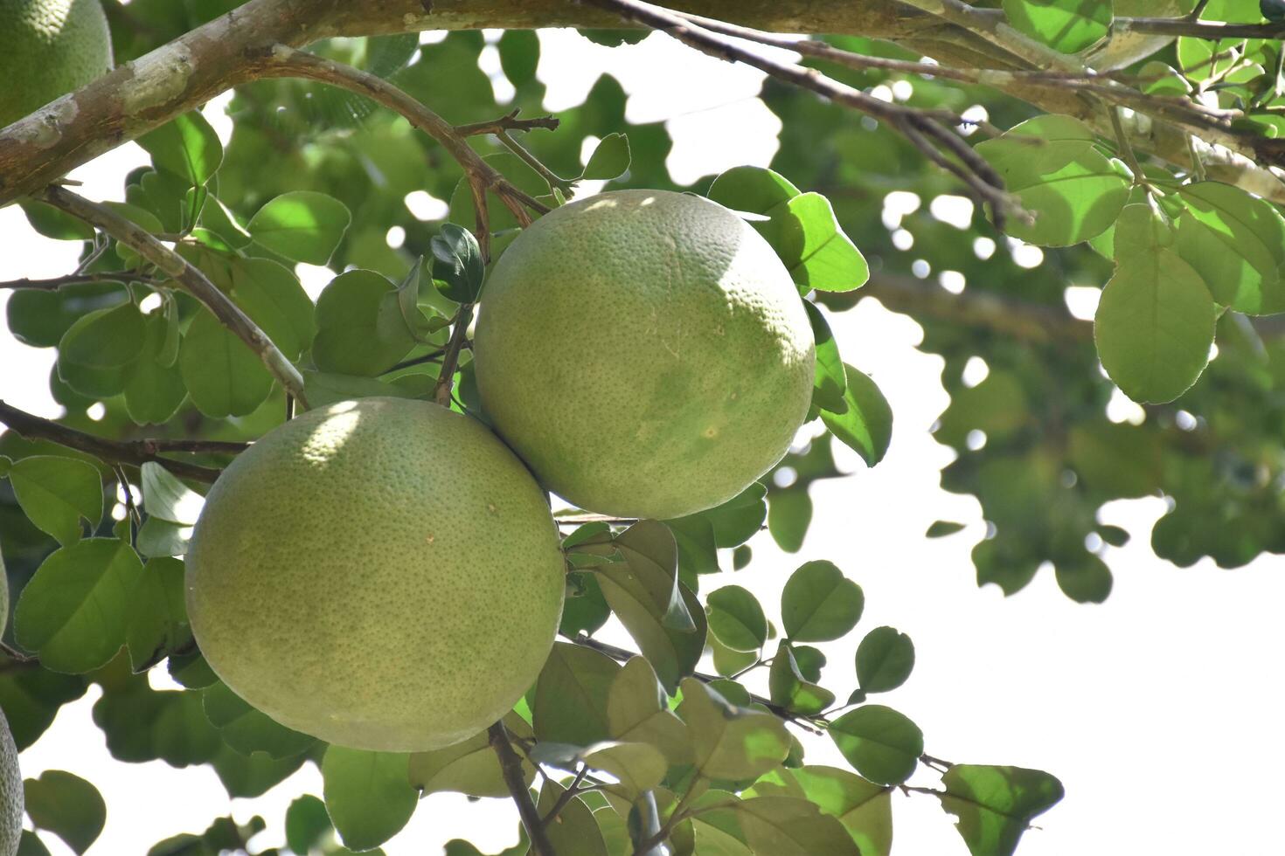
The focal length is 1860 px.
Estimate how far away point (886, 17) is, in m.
0.83
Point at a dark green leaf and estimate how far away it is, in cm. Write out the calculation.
Position in the image: (1154, 326)
Edges: (1150, 401), (1161, 249)
Apparent size = sqrt((1161 - 1150)^2 + (401 - 249)^2) = 152 px
Physical size: about 6.9 cm
Distance from the camera = focal length * physical size / apparent size = 1860 * 6.9 / 152 = 84.4 cm
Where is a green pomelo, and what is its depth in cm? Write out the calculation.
Position in the image: (378, 575)
Edges: (188, 557), (560, 593)
Apparent size = sqrt((560 - 188)^2 + (593 - 557)^2) = 374 px
Physical size: about 14.2 cm
Distance from the camera = focal length * physical size / apparent size = 1860 * 14.2 / 374 = 70.6 cm
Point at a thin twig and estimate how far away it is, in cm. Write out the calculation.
Position in the image: (182, 278)
Edges: (51, 185), (305, 398)
Apparent size = sqrt((305 - 51)^2 + (398 - 185)^2) = 331 px
Physical size: about 15.1 cm
Distance from the camera = focal length * physical size / apparent size = 1860 * 15.1 / 331 = 84.9 cm
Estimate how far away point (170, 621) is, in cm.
88.5
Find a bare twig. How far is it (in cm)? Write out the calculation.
Position in the image: (402, 107)
Edges: (274, 45), (546, 207)
Apparent size = sqrt((546 - 274)^2 + (207 - 45)^2) = 317 px
Physical size: about 13.5 cm
Distance from the camera = focal length * physical size / apparent size = 1860 * 13.5 / 317 = 79.2 cm
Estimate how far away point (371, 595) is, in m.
0.69
